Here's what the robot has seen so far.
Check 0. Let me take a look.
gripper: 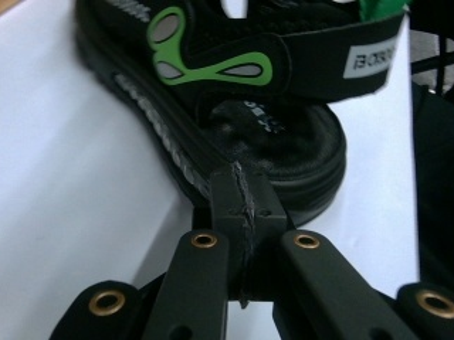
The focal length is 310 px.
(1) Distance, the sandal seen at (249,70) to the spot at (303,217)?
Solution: 5.9 centimeters.
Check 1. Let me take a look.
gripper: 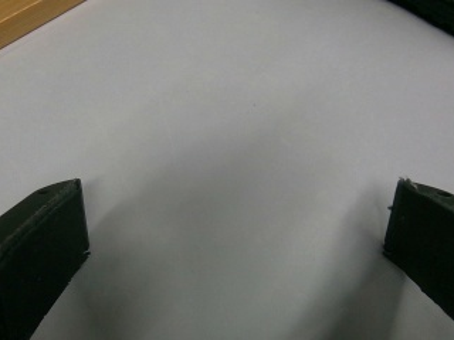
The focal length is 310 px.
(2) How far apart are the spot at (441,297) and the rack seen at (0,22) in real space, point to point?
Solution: 18.5 centimeters.
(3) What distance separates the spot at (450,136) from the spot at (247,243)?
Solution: 9.4 centimeters.
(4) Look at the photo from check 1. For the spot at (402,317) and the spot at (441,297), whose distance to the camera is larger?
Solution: The spot at (402,317).
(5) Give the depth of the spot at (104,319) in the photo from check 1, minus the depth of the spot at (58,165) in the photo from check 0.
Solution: -4.0 centimeters.
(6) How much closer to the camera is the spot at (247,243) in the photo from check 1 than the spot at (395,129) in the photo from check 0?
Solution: 8.4 centimeters.
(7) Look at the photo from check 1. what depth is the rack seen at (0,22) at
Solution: 12.7 centimeters.
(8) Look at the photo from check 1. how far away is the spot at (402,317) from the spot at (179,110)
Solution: 10.5 centimeters.
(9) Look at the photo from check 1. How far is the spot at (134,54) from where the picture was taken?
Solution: 13.7 centimeters.
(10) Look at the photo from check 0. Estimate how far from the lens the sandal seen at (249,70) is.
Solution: 11.0 centimeters.
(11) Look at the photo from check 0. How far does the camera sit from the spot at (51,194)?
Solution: 12.6 centimeters.
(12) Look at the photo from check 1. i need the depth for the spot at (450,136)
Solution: 12.8 centimeters.
